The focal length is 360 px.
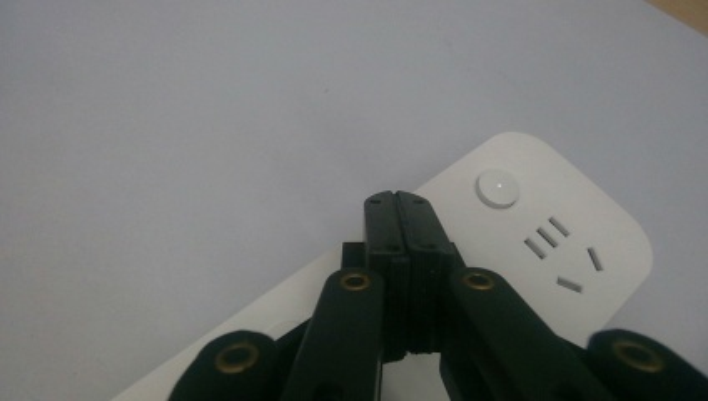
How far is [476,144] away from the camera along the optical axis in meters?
0.18

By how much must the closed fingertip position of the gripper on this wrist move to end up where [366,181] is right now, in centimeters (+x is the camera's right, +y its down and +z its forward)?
(-0.3, -1.5, 5.0)

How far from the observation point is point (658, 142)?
0.18 m

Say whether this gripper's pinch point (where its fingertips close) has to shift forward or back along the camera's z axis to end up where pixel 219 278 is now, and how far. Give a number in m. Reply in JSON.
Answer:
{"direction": "forward", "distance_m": 0.025}

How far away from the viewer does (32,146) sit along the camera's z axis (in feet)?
0.52

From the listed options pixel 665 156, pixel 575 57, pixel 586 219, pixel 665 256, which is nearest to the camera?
pixel 586 219

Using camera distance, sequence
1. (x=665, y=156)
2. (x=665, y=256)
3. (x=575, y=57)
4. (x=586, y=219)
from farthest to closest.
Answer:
(x=575, y=57) → (x=665, y=156) → (x=665, y=256) → (x=586, y=219)

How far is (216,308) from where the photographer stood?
132mm

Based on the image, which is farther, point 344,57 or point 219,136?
point 344,57

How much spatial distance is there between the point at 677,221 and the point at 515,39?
0.421ft

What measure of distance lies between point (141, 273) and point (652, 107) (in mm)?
262

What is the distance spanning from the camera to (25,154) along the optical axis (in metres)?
0.16

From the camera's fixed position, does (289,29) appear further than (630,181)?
Yes

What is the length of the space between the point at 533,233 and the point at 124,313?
146 mm

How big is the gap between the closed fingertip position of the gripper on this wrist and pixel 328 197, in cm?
4.9

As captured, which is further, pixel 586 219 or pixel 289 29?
pixel 289 29

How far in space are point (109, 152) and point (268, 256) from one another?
0.288 ft

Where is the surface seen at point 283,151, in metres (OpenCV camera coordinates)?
(-0.032, -0.022, 0.167)

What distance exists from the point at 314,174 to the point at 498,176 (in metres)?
0.08

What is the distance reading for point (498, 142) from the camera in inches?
5.42

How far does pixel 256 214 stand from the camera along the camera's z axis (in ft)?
0.49

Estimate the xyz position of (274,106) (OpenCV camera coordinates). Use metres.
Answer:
(-0.039, -0.046, 0.179)

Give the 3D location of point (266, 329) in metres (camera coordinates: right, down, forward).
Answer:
(-0.024, 0.036, 0.101)

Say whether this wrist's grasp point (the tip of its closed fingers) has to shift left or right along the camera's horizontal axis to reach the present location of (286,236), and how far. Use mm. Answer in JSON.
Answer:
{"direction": "left", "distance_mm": 36}

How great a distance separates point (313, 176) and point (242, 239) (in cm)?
4.1

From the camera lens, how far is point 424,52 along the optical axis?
20.5 centimetres

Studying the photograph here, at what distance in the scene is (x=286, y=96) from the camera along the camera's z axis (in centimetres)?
18.3
